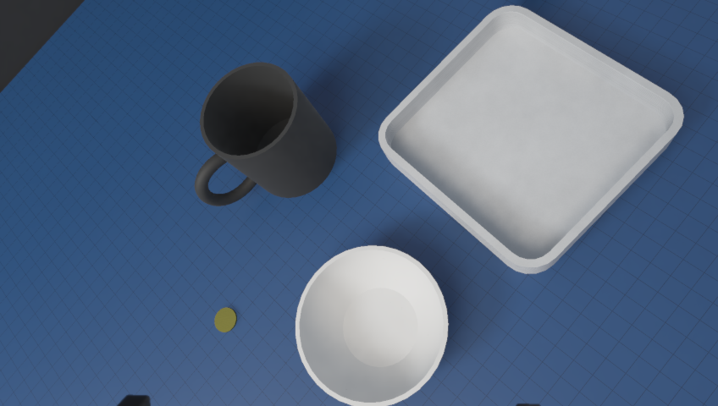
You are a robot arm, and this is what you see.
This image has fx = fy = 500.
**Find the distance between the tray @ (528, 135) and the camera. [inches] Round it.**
15 in.

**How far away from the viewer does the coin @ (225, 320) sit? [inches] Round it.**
16 in.

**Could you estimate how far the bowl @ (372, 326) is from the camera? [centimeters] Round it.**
37 cm.

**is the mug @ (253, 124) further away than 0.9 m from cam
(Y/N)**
N.

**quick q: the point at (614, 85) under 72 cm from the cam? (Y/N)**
Y.

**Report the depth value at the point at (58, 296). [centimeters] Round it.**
46 cm.

